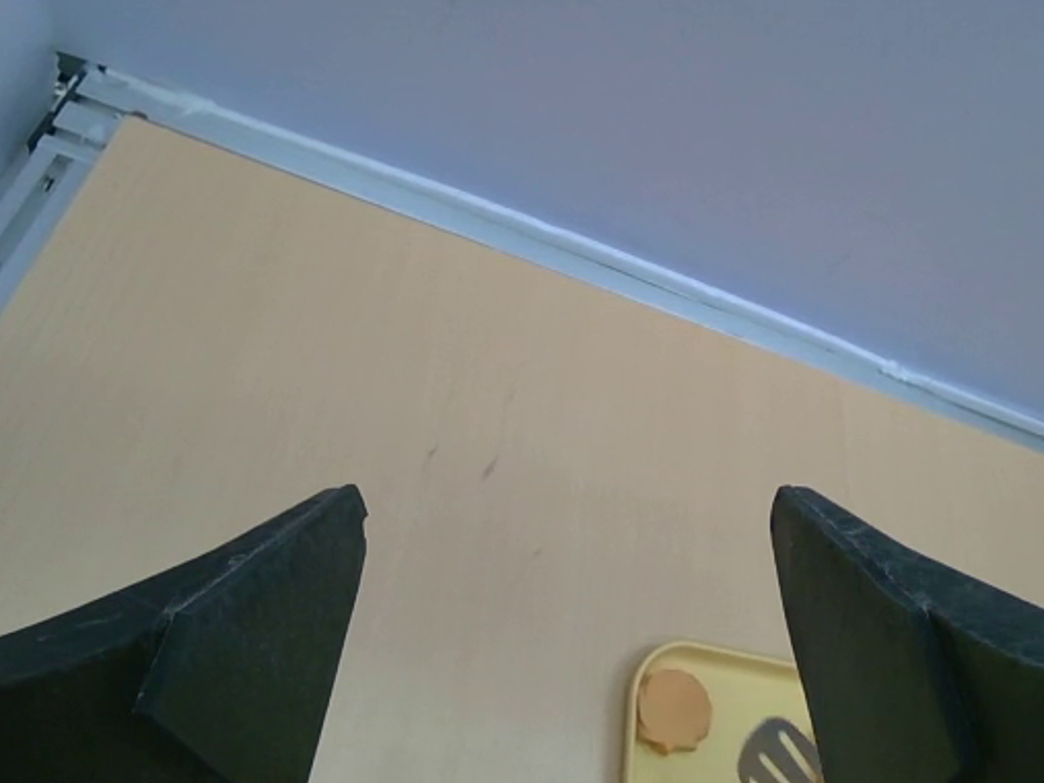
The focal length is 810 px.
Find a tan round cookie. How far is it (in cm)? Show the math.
Location: (672, 699)
Opposite edges: (674, 670), (674, 751)
Size in the image = 751 - 670 = 81 px
True size ≈ 4.0 cm
Distance = focal length * true size / size in the image = 810 * 4.0 / 81 = 40.0 cm
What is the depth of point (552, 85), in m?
0.475
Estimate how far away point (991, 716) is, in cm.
7.0
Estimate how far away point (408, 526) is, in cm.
41.9
